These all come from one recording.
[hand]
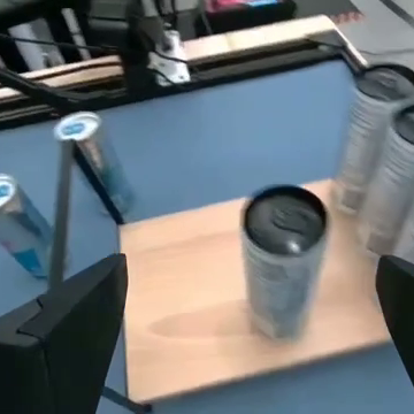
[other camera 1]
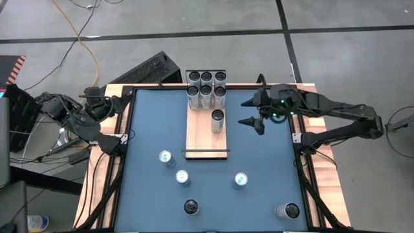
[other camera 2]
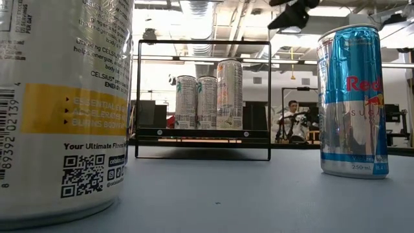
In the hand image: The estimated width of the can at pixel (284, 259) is 4.9 centimetres.
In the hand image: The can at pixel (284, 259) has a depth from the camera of 22.0 centimetres.
